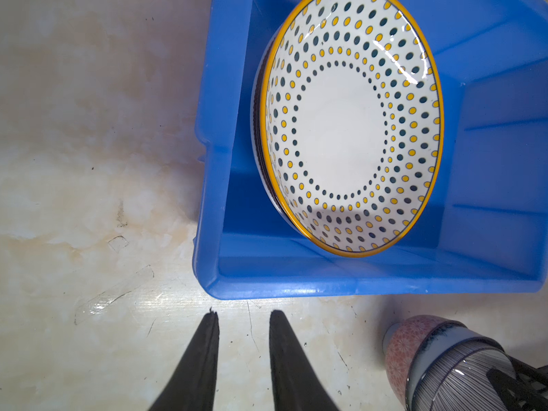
> Which way should the gripper move sideways to get away from the dotted plate at (351,107), left or right?
Left
> Tell me which way the blue bin at (476,246) should move sideways to be centred in the frame.
Left
> Would the fingertips stop short of being level with the dotted plate at (351,107) if the gripper moved 30 cm the way it points? Answer yes or no.
No
> Vertically in the image, from the dotted plate at (351,107) to the blue bin at (476,246): up or down?
Down
